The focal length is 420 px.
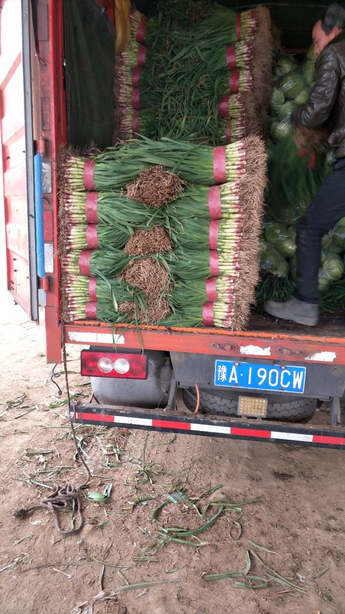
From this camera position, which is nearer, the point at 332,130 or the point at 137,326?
the point at 137,326

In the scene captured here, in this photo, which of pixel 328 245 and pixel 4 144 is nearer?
pixel 328 245

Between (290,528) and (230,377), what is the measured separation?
93cm

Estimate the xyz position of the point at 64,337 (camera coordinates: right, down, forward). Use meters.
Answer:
(-0.60, 0.17, 2.35)

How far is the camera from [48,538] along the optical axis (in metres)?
2.28

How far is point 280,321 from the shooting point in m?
2.74

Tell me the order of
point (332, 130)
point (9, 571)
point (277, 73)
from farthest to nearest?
point (277, 73)
point (332, 130)
point (9, 571)

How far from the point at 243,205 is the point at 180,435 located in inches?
78.9

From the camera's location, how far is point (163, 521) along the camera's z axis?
2.42 metres

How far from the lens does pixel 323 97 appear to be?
8.55 feet

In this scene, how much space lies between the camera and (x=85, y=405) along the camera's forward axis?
8.14 feet

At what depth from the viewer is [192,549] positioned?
2.22 meters

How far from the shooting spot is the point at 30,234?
2307mm

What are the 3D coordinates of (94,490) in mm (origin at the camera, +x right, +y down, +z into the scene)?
(-492, 1153, 2664)

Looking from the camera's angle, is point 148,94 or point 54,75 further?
point 148,94

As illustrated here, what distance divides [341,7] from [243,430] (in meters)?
2.62

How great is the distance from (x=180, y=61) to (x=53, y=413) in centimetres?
304

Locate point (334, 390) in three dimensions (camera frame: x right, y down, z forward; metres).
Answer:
(0.87, 0.45, 2.29)

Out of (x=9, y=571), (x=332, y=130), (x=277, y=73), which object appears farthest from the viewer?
(x=277, y=73)

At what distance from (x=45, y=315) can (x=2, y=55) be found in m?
2.61

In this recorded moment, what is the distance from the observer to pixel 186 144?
220 centimetres

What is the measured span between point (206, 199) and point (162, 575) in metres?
1.87

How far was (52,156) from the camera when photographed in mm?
2193
